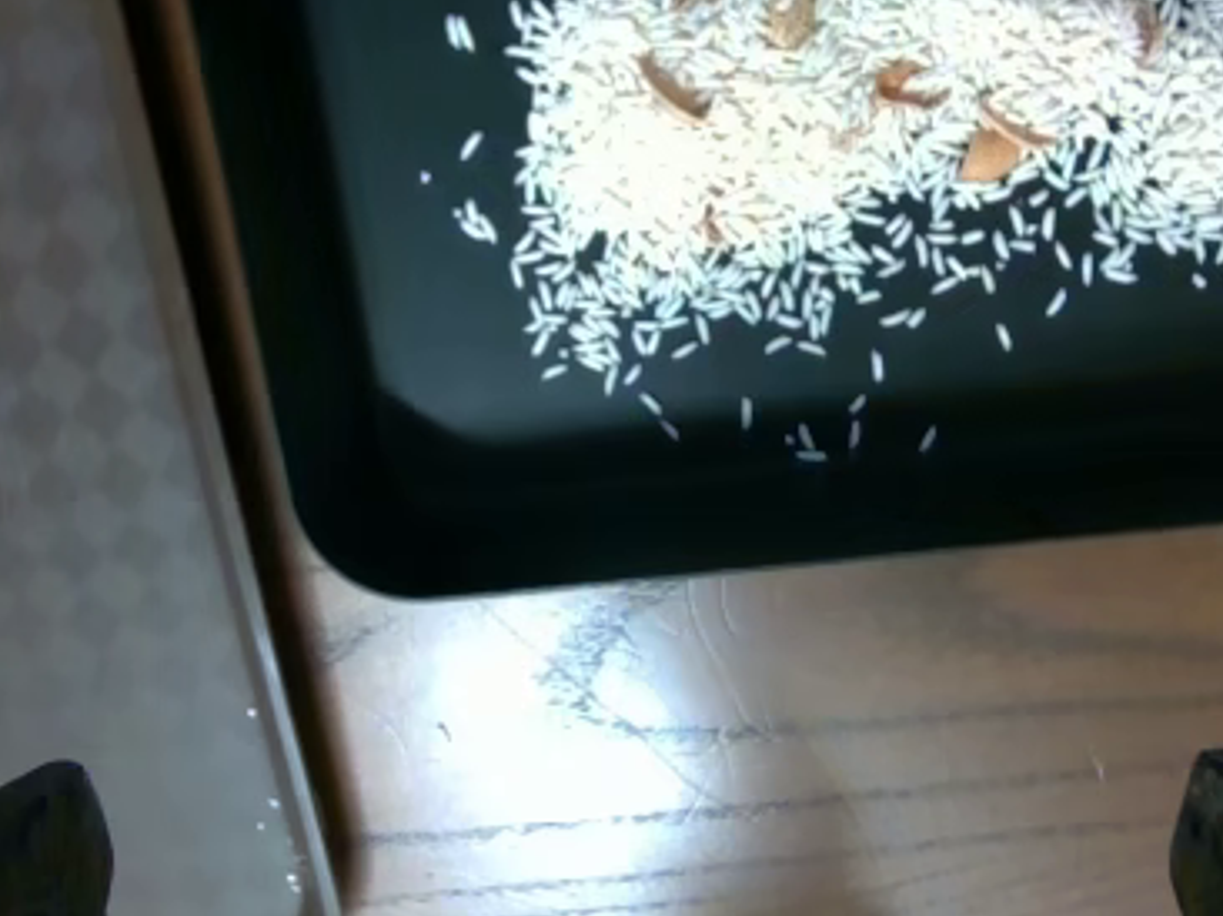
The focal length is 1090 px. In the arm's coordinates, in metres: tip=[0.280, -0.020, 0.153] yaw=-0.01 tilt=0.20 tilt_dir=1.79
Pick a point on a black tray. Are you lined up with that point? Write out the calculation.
Black tray: pixel (1181, 409)
Spot straight below the gripper: (654, 442)
Gap right in the picture: about 0.120 m
Gap up in the picture: about 0.009 m
Picture right, in the arm's axes = (cos(yaw), sin(yaw)) = (cos(-0.01), sin(-0.01)) = (1.000, -0.010)
Picture up, in the arm's axes = (-sin(yaw), cos(yaw)) = (0.010, 1.000)
Move = gap right * picture right + gap up * picture up = 0.120 * (1.000, -0.010) + 0.009 * (0.010, 1.000) = (0.120, 0.008) m
Goal = tip + move = (0.280, -0.020) + (0.120, 0.008) = (0.400, -0.012) m
Length of the move = sqrt(0.120^2 + 0.008^2) = 0.120 m
Lined up (within 0.02 m)? 0.120 >= 0.02, so no
